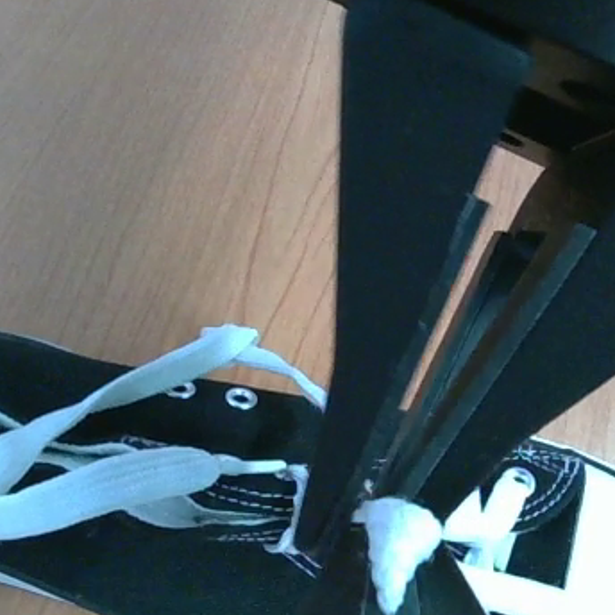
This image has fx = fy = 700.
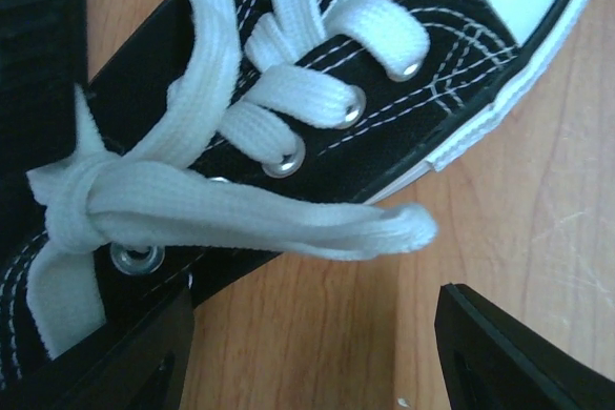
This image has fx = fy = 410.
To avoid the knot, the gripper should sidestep right.
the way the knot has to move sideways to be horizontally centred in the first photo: left.
